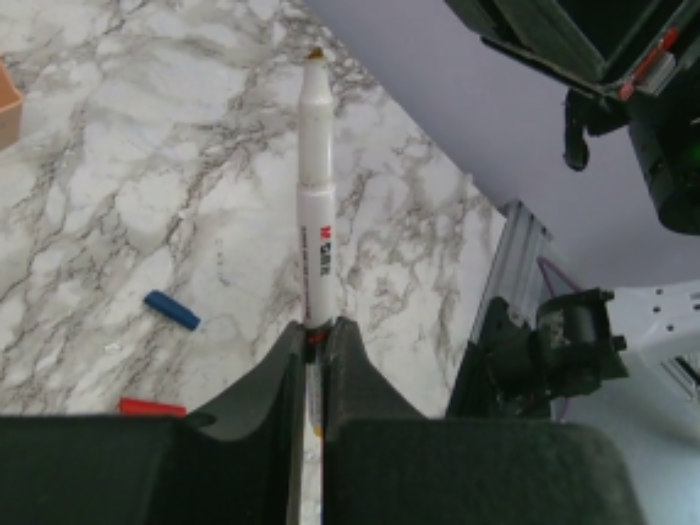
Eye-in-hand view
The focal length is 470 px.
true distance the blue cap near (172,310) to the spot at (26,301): 89 millimetres.
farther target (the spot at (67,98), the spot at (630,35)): The spot at (67,98).
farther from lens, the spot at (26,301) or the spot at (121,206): The spot at (121,206).
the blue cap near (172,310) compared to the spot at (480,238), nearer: The blue cap near (172,310).
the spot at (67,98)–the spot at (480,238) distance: 489 millimetres.
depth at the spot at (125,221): 348 millimetres.
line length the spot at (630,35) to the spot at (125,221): 332 millimetres.
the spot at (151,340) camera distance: 324 millimetres.
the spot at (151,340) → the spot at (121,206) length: 106 millimetres.
